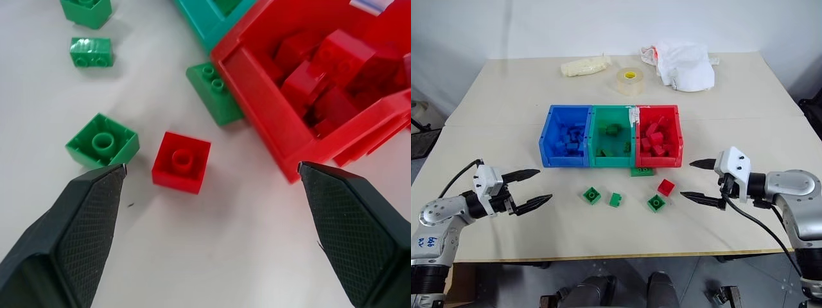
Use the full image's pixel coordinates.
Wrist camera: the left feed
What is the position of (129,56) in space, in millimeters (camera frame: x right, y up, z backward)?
(-66, 89, -231)

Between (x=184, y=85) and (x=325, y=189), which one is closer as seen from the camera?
(x=325, y=189)

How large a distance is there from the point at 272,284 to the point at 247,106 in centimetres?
11.6

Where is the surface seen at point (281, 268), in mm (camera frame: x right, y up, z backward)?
(51, -72, -159)

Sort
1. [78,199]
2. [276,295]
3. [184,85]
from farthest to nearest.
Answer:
[184,85]
[276,295]
[78,199]

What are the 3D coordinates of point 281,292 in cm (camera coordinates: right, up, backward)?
(4.8, -8.4, -15.2)

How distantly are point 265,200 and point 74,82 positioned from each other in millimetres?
177

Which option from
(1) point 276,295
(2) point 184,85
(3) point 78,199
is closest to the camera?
(3) point 78,199

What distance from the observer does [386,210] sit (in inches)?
2.53

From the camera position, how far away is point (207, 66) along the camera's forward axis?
0.206 m

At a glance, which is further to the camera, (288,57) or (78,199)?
(288,57)

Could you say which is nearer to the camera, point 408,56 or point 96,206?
point 96,206

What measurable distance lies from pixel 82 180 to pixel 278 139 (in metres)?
0.126

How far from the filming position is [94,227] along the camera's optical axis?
0.236 feet

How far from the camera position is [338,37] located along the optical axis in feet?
0.581

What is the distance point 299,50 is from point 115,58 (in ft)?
0.508

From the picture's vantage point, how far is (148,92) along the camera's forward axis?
217mm

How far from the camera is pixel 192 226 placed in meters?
0.166

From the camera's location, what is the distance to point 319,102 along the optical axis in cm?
18.3

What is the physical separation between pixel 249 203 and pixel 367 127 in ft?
0.280

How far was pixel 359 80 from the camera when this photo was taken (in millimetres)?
199

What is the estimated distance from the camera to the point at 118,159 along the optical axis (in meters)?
0.159

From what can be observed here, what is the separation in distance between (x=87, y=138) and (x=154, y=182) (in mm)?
51
